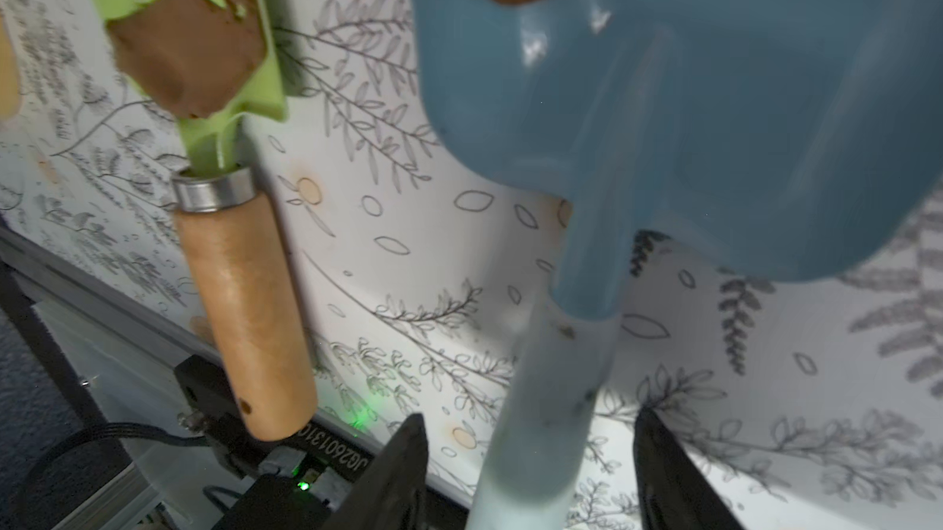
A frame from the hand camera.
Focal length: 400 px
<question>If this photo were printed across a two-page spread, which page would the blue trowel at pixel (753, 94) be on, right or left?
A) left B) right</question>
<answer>B)</answer>
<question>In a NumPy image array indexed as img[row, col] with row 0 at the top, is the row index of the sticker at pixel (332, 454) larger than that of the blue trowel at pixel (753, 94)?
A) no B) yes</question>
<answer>B)</answer>
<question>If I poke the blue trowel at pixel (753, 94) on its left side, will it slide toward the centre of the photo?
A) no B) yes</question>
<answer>A)</answer>
